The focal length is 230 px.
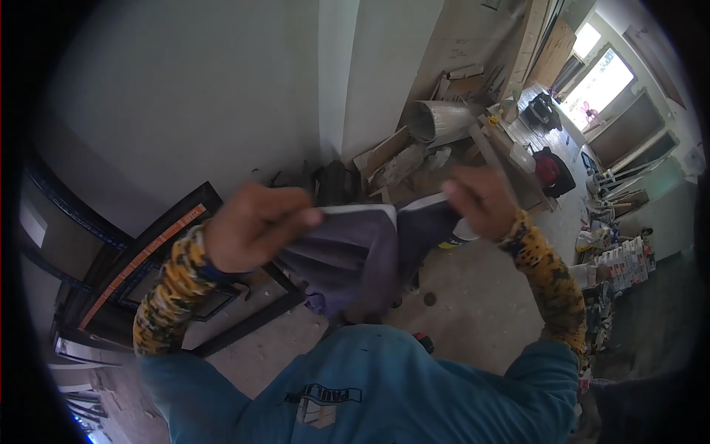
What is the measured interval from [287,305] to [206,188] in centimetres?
99.8

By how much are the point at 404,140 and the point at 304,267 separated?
1400mm

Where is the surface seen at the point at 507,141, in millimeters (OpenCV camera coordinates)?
(1051, -637, 1372)

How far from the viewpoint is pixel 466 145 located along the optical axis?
73.75 inches

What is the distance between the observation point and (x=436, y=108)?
50.15 inches

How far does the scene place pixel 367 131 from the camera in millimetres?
987

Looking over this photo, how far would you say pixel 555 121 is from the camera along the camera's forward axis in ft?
6.007

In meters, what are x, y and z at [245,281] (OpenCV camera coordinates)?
(-0.735, 0.334, 1.208)

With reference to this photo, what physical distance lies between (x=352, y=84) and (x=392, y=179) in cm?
90.6

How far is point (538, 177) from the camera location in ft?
4.297

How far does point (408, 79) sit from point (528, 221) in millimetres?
878

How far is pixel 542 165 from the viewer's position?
1.248 meters

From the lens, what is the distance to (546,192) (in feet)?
4.326

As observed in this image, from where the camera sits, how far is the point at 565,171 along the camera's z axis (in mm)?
1168

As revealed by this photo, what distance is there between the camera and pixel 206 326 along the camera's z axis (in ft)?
4.024

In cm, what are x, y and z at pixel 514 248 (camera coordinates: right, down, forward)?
(18.1, 2.6, 23.3)

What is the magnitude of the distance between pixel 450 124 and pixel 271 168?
1229 millimetres

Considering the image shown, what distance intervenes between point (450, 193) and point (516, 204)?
95 millimetres
